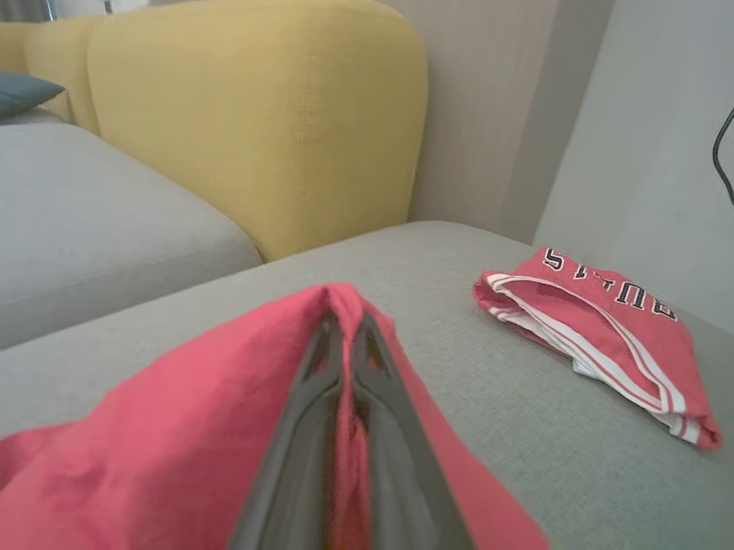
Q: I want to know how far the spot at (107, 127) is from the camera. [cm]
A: 112.5 cm
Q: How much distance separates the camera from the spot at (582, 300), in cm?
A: 35.1 cm
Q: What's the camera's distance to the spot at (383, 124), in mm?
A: 617 mm
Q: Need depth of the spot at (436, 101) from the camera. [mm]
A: 708 mm
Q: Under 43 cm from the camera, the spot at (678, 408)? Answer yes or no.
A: yes
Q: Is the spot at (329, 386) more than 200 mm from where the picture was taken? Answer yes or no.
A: no
